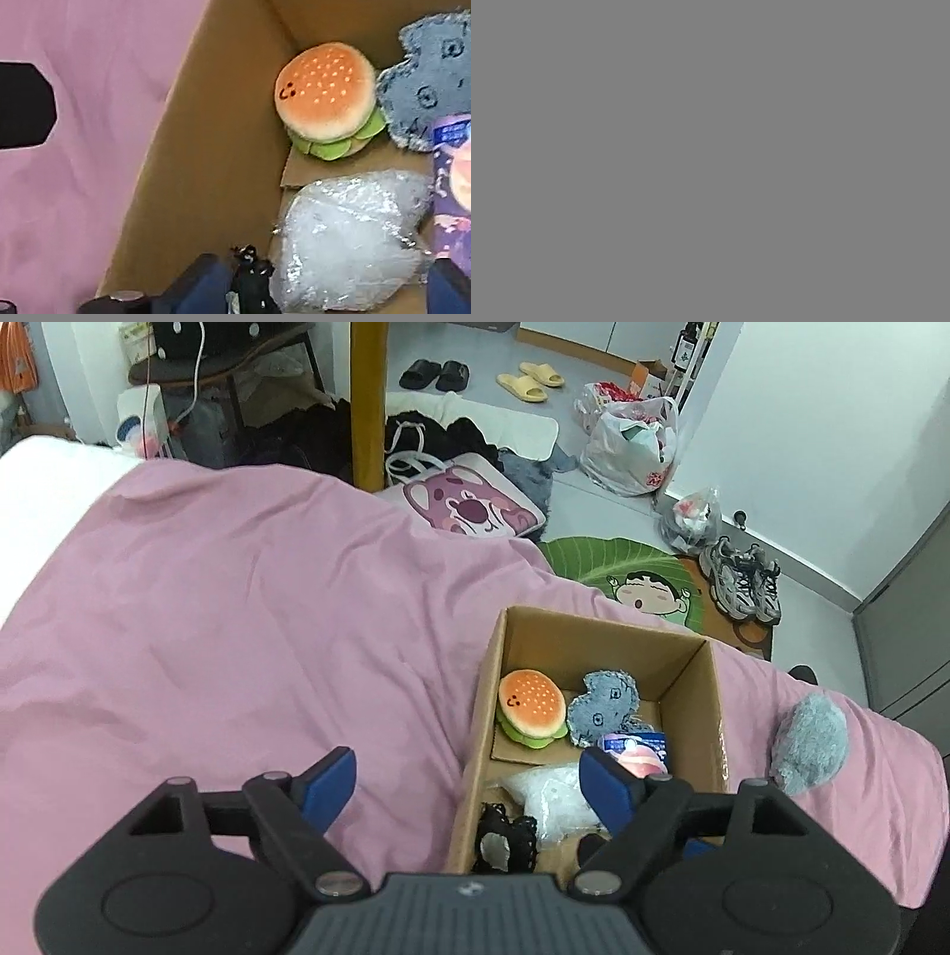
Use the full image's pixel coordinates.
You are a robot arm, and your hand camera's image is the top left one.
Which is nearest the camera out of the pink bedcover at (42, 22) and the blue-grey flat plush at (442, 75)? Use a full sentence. In this photo, of the pink bedcover at (42, 22) and the blue-grey flat plush at (442, 75), the one closer to the camera is the blue-grey flat plush.
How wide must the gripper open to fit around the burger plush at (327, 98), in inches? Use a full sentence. To fit around the burger plush at (327, 98), the fingers should spread 1.9in.
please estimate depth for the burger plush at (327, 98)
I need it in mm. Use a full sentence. The range from the camera to the burger plush at (327, 98) is 285mm.
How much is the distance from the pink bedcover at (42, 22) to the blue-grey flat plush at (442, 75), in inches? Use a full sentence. Taking depth into account, the pink bedcover at (42, 22) and the blue-grey flat plush at (442, 75) are 12.6in apart.
